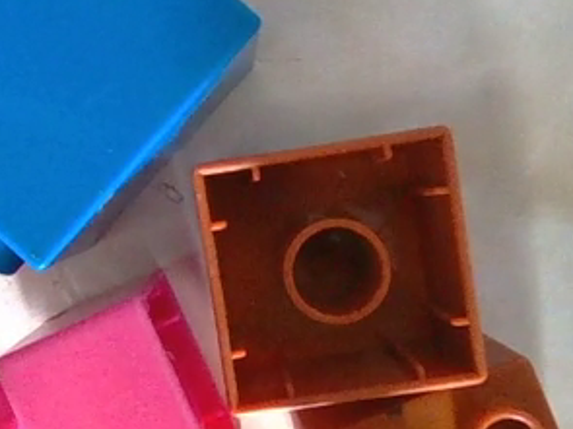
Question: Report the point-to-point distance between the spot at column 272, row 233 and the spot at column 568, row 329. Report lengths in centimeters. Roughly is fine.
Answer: 5

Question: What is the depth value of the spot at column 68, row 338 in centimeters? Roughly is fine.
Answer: 8

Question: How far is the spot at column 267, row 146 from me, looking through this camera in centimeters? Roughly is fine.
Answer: 12

